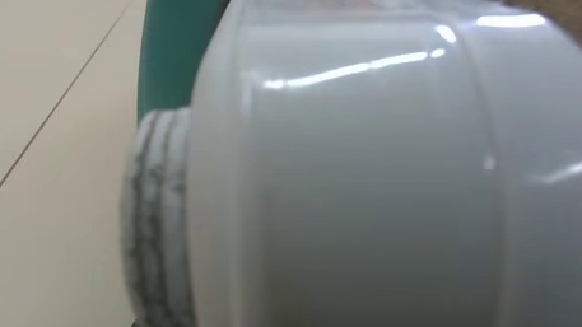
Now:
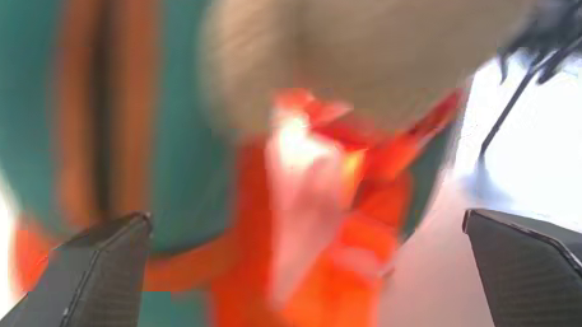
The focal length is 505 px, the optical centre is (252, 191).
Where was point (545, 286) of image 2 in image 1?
on the gripper
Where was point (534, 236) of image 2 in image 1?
on the gripper
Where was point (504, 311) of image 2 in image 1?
on the gripper
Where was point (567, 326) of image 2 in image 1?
on the gripper
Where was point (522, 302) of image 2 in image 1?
on the gripper
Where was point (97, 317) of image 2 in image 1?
on the gripper
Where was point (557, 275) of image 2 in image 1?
on the gripper
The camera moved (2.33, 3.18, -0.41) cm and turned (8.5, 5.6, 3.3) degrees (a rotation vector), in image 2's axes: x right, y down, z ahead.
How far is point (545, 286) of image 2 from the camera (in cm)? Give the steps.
In image 1: it moves with the camera, so can't triangulate
Estimated depth ~ 7.5 cm
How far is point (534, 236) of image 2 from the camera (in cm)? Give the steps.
In image 1: it moves with the camera, so can't triangulate
Estimated depth ~ 8.1 cm
